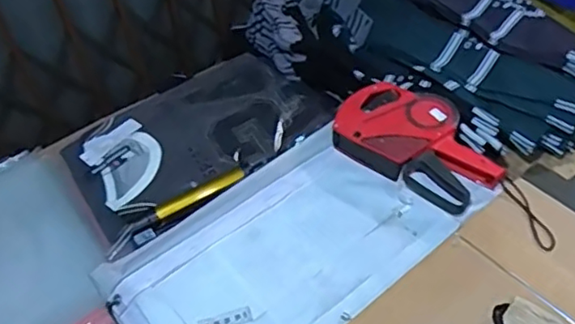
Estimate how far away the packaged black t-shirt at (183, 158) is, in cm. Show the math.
Edges: (99, 224), (336, 100)
Physical span ~ 42.6 cm
Span in pixels = sqrt((336 - 99)**2 + (224 - 100)**2) = 267 px
Focal length ~ 600 px
Distance = focal length * physical span / span in pixels = 600 * 42.6 / 267 = 95.7 cm
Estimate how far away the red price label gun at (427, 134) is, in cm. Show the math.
Edges: (345, 99), (497, 184)
Physical span ~ 23.3 cm
Span in pixels = sqrt((497 - 345)**2 + (184 - 99)**2) = 174 px
Distance = focal length * physical span / span in pixels = 600 * 23.3 / 174 = 80.3 cm
